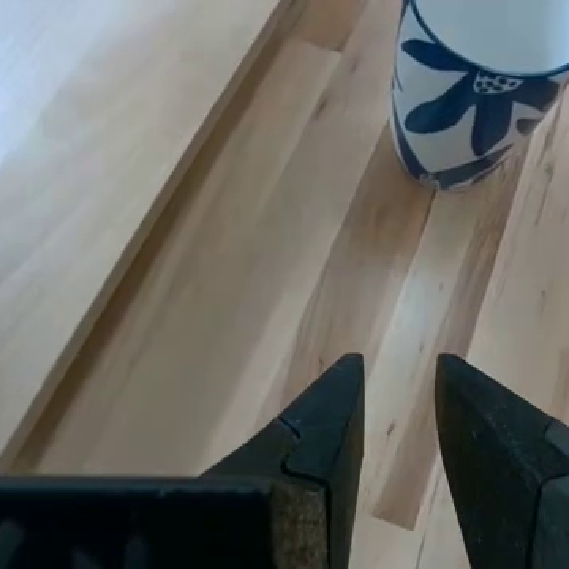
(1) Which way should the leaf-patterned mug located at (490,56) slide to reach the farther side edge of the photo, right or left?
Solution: left
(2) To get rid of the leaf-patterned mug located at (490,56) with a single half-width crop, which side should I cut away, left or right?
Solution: right
